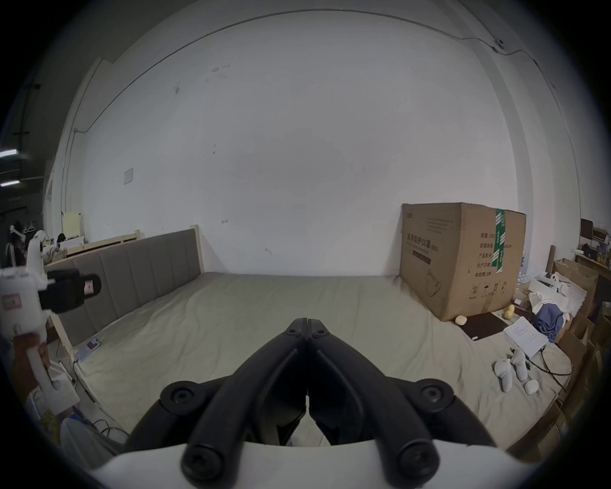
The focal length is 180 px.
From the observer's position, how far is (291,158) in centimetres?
112.7

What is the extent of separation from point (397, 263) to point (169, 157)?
6.907 feet

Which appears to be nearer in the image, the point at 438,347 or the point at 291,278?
the point at 438,347

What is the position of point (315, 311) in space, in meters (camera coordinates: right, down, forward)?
(0.044, 0.298, 0.773)

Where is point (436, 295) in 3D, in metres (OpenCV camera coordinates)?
(0.598, 0.230, 0.669)

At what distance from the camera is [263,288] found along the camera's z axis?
1030 mm

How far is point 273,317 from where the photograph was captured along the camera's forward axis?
0.73 m

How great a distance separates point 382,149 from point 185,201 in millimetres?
1565

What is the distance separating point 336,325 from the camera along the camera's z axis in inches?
26.06

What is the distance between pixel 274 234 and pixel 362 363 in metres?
1.21

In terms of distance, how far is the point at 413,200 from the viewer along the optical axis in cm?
107.9

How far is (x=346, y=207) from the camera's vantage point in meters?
1.15

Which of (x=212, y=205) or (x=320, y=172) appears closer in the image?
(x=320, y=172)

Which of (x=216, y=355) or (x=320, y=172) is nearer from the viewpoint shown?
(x=216, y=355)

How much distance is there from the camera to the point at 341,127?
104.5 centimetres

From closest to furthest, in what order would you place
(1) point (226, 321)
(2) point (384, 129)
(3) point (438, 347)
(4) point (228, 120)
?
(3) point (438, 347) → (1) point (226, 321) → (2) point (384, 129) → (4) point (228, 120)

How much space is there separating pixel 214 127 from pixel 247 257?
108.3 cm

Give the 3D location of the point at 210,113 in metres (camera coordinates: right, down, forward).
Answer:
(-0.785, -1.090, 1.112)

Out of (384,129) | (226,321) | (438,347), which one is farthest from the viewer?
(384,129)

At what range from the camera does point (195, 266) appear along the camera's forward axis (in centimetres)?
123.0

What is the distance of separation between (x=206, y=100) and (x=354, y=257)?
5.949 ft

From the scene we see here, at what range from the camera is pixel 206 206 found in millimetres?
1261

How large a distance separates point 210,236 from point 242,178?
0.51 m
